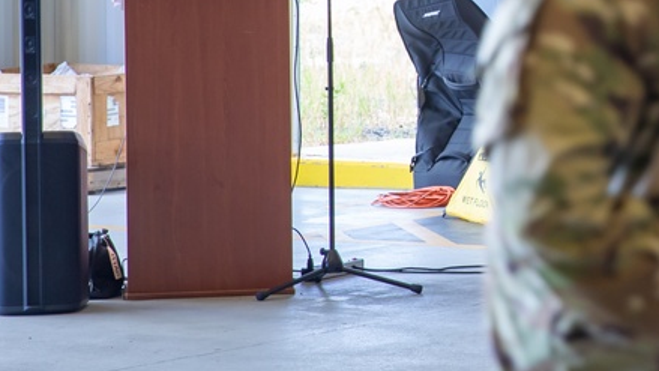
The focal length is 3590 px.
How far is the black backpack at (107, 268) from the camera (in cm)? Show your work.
Opposite edges: (104, 228), (105, 299)
Real size ≈ 28.9 cm
Size in the image = √((105 - 104)² + (299 - 228)²) = 71 px
Depth = focal length × real size / size in the image = 3590 × 28.9 / 71 = 1461.3 cm
